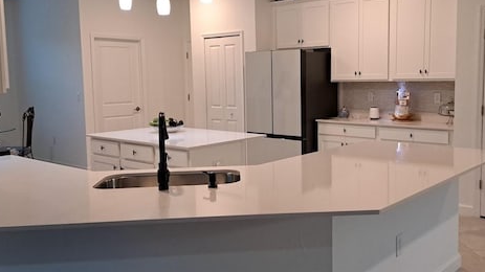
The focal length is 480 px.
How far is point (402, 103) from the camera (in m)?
5.070
